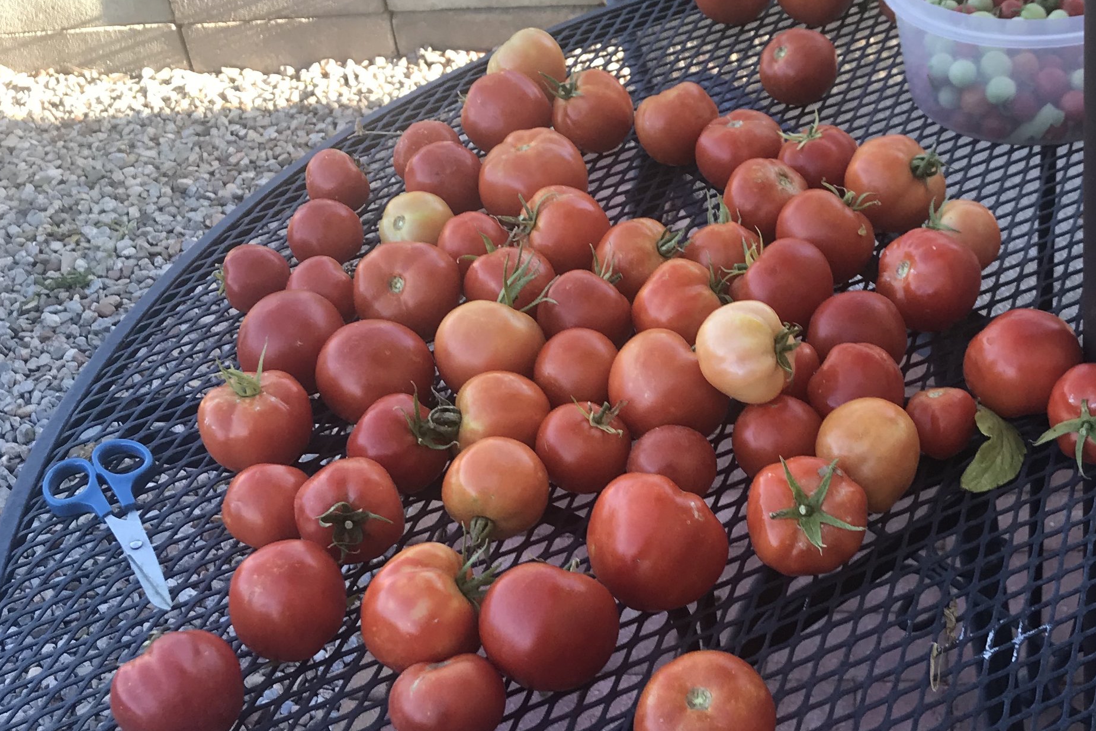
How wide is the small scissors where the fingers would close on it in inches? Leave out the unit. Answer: 2.6
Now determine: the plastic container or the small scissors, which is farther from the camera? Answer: plastic container
